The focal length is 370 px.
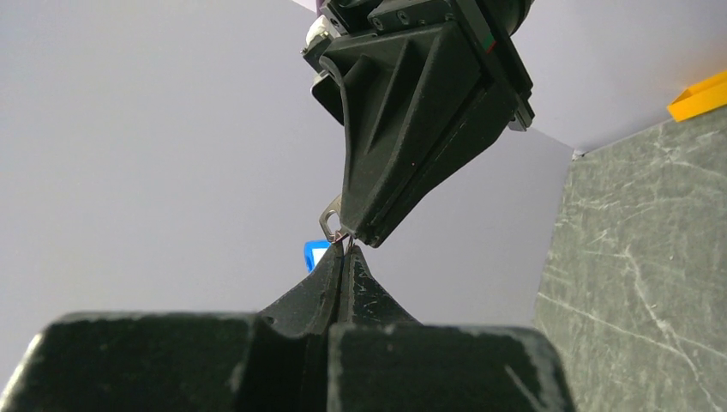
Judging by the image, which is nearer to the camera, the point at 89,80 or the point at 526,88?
the point at 526,88

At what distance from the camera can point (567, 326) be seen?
2.217ft

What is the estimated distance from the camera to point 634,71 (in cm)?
63.7

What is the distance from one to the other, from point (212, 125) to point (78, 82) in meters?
0.237

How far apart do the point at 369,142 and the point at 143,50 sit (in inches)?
28.73

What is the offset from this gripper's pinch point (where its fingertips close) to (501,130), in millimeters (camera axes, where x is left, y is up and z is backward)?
(-64, 50, -5)

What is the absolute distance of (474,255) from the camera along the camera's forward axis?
77.9 cm

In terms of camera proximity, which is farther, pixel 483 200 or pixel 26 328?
pixel 483 200

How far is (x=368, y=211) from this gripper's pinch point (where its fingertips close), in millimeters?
26

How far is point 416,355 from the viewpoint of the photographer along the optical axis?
0.032 m

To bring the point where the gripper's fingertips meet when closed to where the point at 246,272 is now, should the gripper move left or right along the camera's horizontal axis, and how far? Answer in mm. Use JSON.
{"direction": "left", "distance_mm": 201}

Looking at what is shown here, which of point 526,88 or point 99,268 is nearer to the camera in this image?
point 526,88

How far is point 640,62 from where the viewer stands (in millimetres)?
617

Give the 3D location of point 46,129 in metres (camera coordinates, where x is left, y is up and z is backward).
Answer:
(0.539, 0.135, -0.624)

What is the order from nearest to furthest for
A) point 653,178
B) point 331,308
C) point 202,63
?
point 331,308
point 653,178
point 202,63

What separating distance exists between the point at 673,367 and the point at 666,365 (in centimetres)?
1.0

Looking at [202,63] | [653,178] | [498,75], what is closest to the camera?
[498,75]

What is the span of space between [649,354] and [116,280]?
2.715 feet

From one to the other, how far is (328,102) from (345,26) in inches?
2.68

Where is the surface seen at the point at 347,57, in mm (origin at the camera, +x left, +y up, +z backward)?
(8, 77, -189)

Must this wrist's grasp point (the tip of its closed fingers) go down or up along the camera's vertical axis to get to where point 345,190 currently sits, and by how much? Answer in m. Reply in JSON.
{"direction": "up", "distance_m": 0.025}

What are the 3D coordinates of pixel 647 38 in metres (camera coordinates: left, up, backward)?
(-0.451, 0.269, -0.578)

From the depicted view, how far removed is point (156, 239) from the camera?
633mm

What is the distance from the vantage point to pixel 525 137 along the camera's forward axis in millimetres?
864

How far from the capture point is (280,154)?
71.1 cm

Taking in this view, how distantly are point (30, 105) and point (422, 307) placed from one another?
0.787 meters

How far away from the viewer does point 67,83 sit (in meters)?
0.645
